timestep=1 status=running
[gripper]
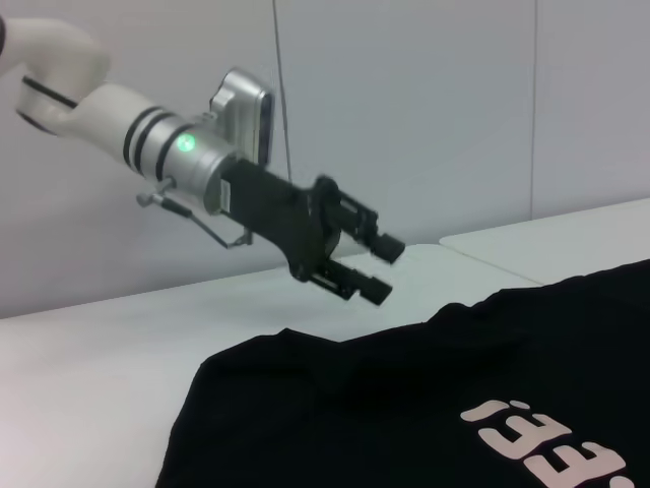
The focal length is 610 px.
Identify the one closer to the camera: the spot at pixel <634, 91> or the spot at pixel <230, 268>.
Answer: The spot at pixel <230, 268>
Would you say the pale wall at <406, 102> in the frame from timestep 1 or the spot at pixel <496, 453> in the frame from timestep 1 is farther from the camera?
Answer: The pale wall at <406, 102> in the frame from timestep 1
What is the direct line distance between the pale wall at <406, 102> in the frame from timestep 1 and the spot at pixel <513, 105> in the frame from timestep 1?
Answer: 6.8 in
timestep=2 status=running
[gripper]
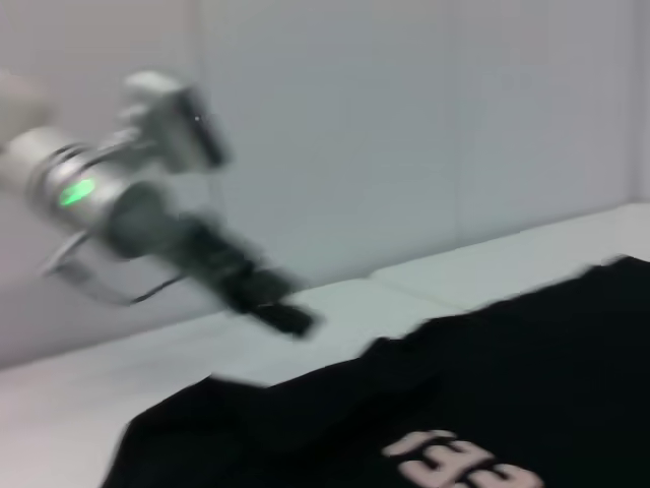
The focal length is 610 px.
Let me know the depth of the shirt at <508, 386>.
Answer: 19.9 in
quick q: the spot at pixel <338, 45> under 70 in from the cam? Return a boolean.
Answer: True
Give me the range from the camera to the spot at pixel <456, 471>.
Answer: 15.9 in
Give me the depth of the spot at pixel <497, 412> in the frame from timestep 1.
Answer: 16.9 in
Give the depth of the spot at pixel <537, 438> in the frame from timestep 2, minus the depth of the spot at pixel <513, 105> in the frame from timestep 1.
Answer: -18.5 in
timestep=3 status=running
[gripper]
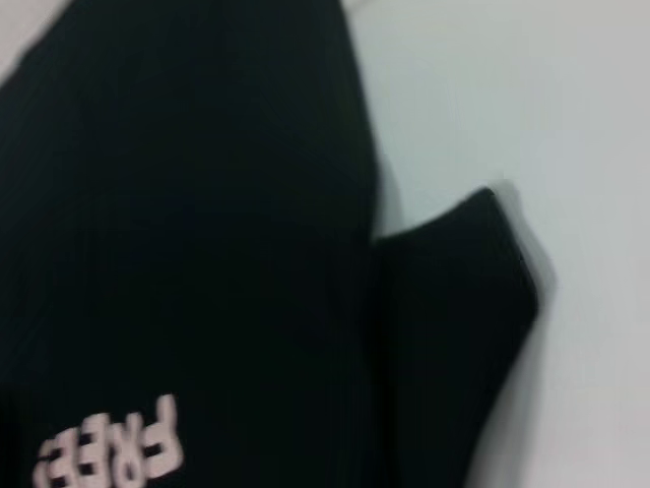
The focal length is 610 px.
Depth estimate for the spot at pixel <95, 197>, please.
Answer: 20.5 in
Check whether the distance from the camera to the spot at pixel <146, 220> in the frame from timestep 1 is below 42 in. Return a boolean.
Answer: True
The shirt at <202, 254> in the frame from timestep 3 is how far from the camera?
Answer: 16.1 in
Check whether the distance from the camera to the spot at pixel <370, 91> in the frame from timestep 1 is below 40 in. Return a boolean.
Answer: True
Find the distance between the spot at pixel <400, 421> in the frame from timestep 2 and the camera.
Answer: 18.6 in
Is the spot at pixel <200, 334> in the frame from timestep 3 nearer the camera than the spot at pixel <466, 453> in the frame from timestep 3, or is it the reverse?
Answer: The spot at pixel <466, 453> in the frame from timestep 3
